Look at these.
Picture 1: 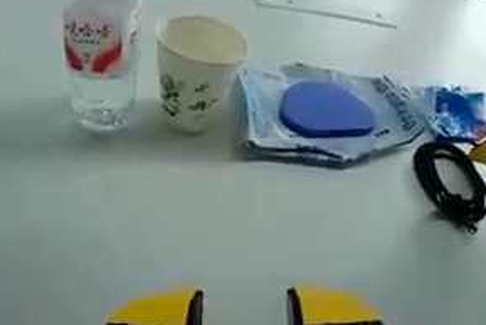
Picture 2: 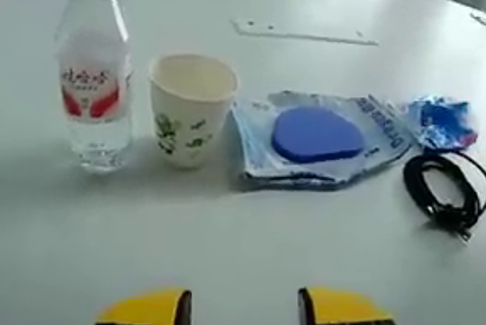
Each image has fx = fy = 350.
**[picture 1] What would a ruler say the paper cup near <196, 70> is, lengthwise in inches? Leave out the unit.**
3.9

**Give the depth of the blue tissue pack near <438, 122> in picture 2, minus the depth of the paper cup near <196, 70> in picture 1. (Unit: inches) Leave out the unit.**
7.5

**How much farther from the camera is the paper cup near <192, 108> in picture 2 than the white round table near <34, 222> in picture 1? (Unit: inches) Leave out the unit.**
2.0

